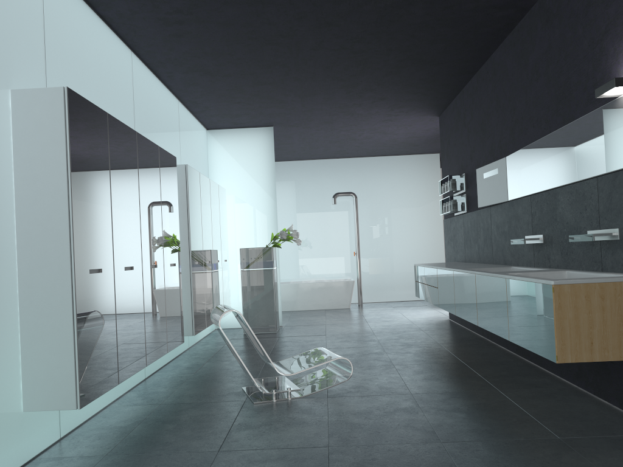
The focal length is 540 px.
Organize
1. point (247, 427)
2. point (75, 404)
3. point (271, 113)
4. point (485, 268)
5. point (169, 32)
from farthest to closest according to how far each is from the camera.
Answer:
point (271, 113) > point (485, 268) > point (169, 32) > point (247, 427) > point (75, 404)

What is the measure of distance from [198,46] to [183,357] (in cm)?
405

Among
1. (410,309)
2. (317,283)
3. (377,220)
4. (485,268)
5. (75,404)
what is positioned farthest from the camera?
(377,220)

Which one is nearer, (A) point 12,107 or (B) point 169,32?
(A) point 12,107

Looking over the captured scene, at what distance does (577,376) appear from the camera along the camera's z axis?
497cm

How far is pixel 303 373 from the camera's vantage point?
609 centimetres

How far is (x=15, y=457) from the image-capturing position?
141 inches

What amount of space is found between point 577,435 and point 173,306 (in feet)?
13.5

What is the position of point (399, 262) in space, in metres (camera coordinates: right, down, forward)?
(2.27, 0.46, 13.91)

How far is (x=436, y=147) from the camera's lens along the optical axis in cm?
1316

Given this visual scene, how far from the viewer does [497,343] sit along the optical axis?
23.8 feet

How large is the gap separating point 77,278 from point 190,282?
3.24 m

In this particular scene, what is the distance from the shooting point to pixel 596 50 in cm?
436

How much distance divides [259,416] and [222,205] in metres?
5.39

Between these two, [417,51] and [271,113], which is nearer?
[417,51]

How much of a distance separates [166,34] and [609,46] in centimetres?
428

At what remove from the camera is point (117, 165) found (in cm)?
456

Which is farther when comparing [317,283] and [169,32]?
[317,283]

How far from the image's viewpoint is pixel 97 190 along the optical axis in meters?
4.13

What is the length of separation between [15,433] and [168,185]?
3.17m

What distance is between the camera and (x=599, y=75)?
4326 millimetres

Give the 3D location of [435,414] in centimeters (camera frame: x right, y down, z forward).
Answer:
(101, 137, 436)

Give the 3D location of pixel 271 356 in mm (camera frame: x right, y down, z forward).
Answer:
(-534, 1484, 7225)
